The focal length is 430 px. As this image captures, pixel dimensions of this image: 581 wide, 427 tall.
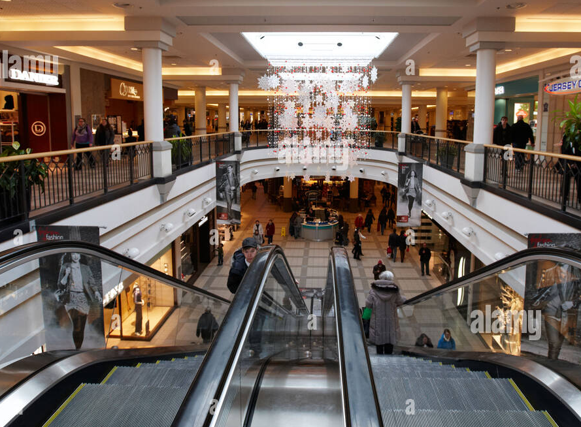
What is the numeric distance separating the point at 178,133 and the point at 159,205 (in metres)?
3.55

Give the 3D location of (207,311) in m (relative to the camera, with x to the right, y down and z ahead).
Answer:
(-1.04, 1.23, 5.65)

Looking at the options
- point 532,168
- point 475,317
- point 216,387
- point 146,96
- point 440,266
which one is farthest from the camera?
point 440,266

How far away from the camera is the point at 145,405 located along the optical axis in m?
2.54

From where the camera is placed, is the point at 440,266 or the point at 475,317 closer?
the point at 475,317

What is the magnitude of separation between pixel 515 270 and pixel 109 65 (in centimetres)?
1497

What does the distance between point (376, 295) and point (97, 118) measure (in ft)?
45.2

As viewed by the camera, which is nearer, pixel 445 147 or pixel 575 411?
pixel 575 411

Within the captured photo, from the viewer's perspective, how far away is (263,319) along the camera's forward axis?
380cm

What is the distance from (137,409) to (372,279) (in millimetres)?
12504

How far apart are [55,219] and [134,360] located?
3.29 meters

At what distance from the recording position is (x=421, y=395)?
9.12ft

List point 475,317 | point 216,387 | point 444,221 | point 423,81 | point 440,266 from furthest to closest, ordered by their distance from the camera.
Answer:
1. point 423,81
2. point 440,266
3. point 444,221
4. point 475,317
5. point 216,387

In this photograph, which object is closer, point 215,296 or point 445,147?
point 215,296

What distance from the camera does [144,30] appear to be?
9127 mm

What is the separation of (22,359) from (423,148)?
14.1 metres

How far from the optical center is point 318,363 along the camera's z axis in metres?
3.95

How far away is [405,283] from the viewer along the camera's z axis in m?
14.3

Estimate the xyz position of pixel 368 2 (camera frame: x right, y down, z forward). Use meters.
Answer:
(1.45, -3.90, 7.63)

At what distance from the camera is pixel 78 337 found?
12.3 ft

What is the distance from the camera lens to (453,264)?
1455 cm

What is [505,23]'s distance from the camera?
8.38 m

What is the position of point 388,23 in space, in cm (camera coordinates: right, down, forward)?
(213, -413, 897)
